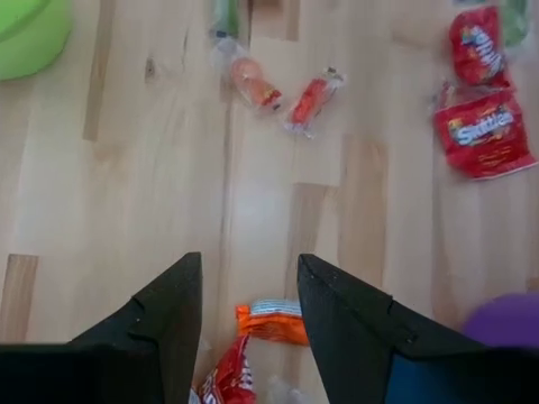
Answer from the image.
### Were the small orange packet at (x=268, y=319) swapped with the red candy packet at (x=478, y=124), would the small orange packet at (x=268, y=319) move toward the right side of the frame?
Yes.

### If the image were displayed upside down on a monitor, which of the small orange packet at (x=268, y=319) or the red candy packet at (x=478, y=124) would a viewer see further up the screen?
The small orange packet.

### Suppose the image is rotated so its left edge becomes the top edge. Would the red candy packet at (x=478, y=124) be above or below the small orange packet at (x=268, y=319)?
Below.

